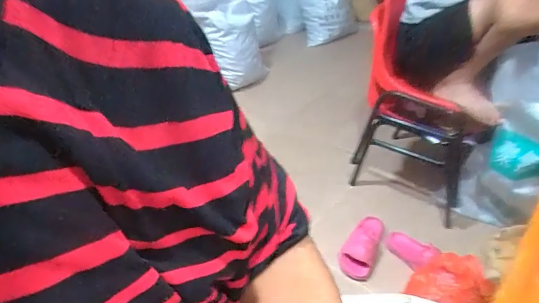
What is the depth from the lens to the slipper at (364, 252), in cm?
110.8
